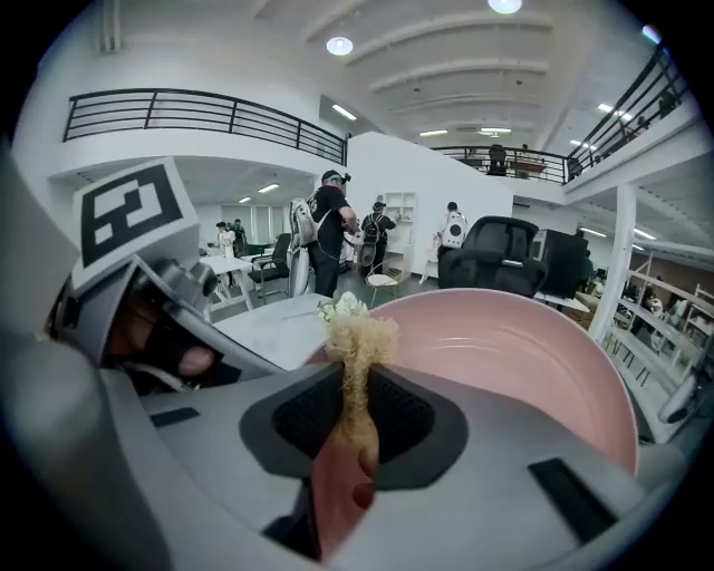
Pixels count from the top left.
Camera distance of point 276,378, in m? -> Approx. 0.071 m.
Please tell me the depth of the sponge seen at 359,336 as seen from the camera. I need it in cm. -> Approx. 10.6 cm.
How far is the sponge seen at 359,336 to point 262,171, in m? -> Approx. 4.301 m.
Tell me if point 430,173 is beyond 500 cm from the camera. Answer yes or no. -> No.
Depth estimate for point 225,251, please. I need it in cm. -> Approx. 135.0 cm.
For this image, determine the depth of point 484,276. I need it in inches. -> Approx. 22.8 in.
